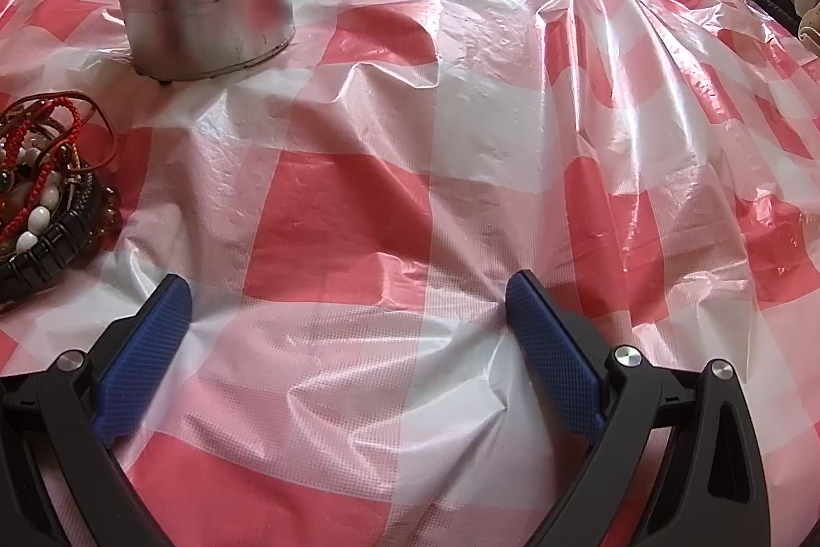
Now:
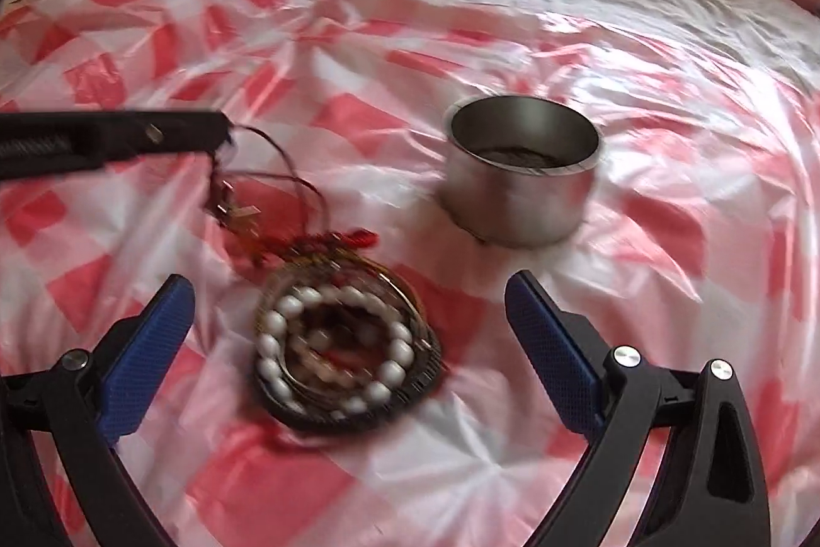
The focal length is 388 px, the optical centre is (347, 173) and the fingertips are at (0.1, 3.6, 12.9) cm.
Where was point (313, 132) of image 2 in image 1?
[20, 33]
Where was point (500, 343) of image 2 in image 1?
[168, 170]
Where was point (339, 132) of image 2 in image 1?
[41, 25]
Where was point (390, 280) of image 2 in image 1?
[55, 132]
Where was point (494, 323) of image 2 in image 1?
[161, 150]
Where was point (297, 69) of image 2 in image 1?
out of view
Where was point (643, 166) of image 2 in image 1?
out of view
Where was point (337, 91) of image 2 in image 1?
out of view
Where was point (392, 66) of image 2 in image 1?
out of view
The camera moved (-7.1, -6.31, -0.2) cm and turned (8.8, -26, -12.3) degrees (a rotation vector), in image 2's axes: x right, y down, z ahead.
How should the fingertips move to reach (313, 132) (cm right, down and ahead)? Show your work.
In image 1: (20, 33)
Lens distortion: too large to triangulate
Estimated depth ≈ 26.7 cm
Right of the camera = (x − centre x) × depth ÷ focal length = (313 − 347) × 26.7 ÷ 388 = -2.3 cm
Down from the camera = (y − centre y) × depth ÷ focal length = (132 − 173) × 26.7 ÷ 388 = -2.8 cm
Offset = (right, down, depth) − fingertips = (-2.3, -2.8, 26.7) − (0.1, 3.6, 12.9) = (-2.4, -6.4, 13.8) cm
If I closed now, would that point be between the fingertips? no
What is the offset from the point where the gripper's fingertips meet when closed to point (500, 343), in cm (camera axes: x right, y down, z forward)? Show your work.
In image 1: (168, 170)
Lens distortion: too large to triangulate
Estimated depth ≈ 15.4 cm
Right of the camera ≈ 6.9 cm
Down from the camera ≈ 7.7 cm
Offset = (right, down, depth) − fingertips = (6.9, 7.7, 15.4) − (0.1, 3.6, 12.9) = (6.8, 4.1, 2.5) cm
If I closed now, would that point be between the fingertips? no
